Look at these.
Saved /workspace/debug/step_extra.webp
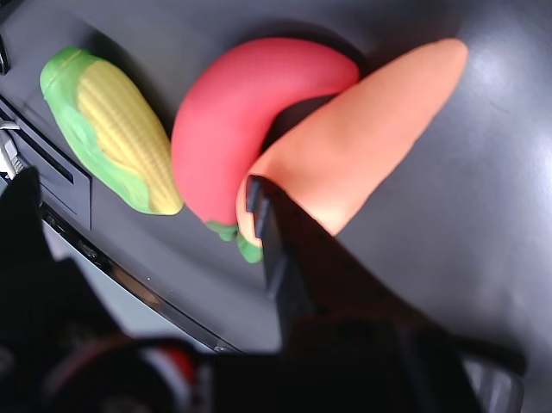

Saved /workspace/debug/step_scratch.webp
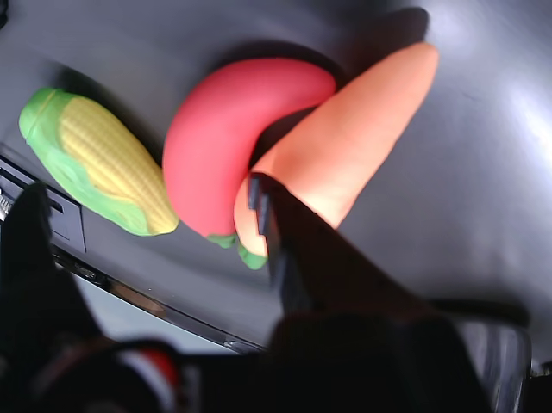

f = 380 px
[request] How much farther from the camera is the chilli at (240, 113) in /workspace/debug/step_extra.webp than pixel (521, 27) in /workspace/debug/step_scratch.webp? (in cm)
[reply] 4.8
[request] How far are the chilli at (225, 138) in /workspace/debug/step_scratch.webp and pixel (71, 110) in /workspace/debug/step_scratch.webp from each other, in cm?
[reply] 9.2
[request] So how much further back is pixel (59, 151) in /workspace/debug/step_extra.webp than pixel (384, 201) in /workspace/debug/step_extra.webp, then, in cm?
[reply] 13.9
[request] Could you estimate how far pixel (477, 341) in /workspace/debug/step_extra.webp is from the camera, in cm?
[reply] 22.3
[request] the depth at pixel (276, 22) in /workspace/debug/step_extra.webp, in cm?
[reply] 12.9
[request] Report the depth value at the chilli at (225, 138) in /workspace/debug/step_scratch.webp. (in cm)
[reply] 14.3
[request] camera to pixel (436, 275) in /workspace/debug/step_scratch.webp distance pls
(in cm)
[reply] 23.2
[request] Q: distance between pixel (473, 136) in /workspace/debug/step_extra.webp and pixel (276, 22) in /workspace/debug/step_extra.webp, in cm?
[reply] 8.8
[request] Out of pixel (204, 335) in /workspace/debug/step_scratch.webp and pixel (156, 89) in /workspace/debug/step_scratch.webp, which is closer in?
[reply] pixel (156, 89) in /workspace/debug/step_scratch.webp
